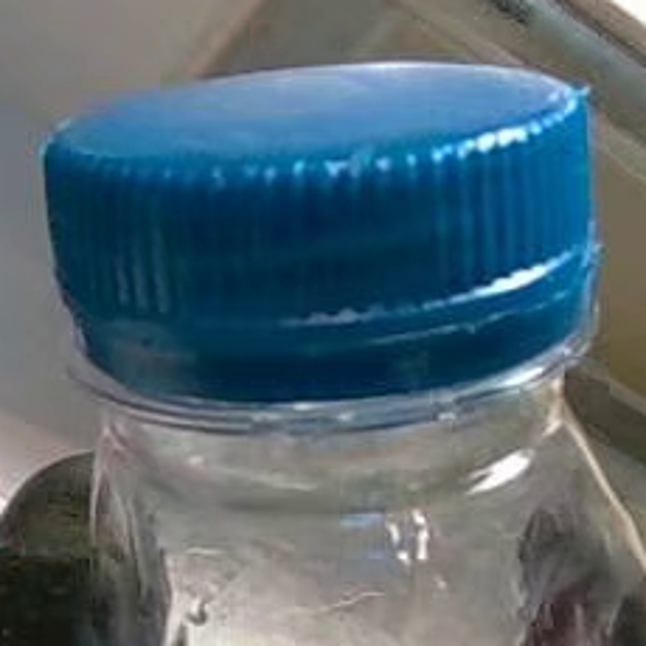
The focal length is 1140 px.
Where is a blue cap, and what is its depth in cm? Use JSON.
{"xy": [372, 228], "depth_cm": 5.8}
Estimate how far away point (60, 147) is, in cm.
6.6
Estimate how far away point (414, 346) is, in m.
0.06
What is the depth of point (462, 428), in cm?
6.5
